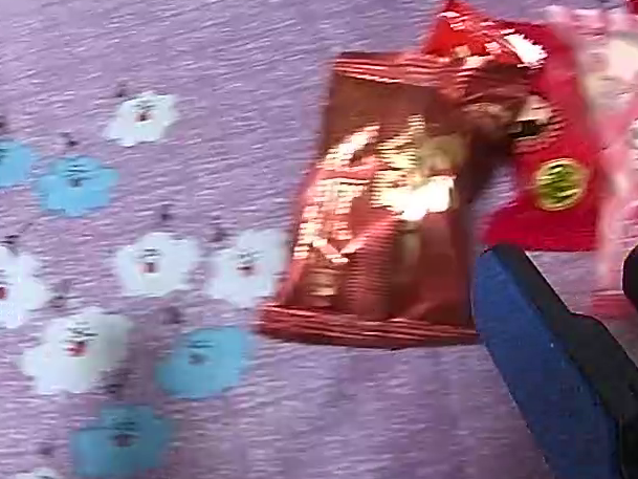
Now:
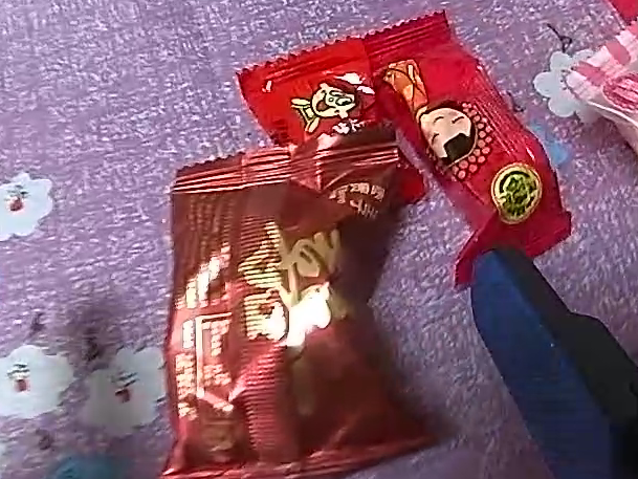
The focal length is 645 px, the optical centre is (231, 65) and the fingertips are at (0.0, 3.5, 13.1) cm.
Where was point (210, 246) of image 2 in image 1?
[359, 123]
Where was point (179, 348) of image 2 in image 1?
[311, 201]
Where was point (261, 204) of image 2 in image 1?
[410, 99]
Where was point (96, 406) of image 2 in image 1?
[221, 281]
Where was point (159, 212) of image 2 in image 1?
[274, 120]
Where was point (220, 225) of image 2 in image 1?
[372, 108]
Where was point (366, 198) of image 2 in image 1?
[493, 118]
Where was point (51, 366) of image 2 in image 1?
[179, 249]
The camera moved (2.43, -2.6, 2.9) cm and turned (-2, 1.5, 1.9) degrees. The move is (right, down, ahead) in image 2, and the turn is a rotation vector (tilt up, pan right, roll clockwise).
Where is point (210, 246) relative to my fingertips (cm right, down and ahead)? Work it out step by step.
Same point in image 1: (359, 123)
Lens distortion: small
With the camera's turn undone = (359, 123) rotated by (2, -1.5, -1.9) degrees = (343, 96)
Parallax in y = 96 - 246 = -150 px
Pixels from centre = 96 - 65 = 31 px
Depth = (focal length · move down - pixels from centre · move ahead) / parallax = (645 · (-2.6) - 31 · 2.9) / (-150) = (-1677 - 89.9) / (-150) = -1766.9 / (-150) = 11.8 cm
Right of the camera = (x - centre x) · depth / focal length = (210 - 231) · 11.8 / 645 = -0.4 cm
Down from the camera = (y - centre y) · depth / focal length = (246 - 65) · 11.8 / 645 = 3.3 cm
Offset = (right, down, depth) - fingertips = (-0.4, 3.3, 11.8) - (0.0, 3.5, 13.1) = (-0.4, -0.2, -1.3) cm
Between the fingers? yes
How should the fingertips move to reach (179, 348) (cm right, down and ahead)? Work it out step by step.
Same point in image 1: (311, 201)
Lens distortion: too large to triangulate
Depth by eye ≈ 11.4 cm
Right of the camera ≈ -1.0 cm
Down from the camera ≈ 5.4 cm
Offset = (right, down, depth) - fingertips = (-1.0, 5.4, 11.4) - (0.0, 3.5, 13.1) = (-1.0, 1.9, -1.7) cm
Between the fingers? maybe
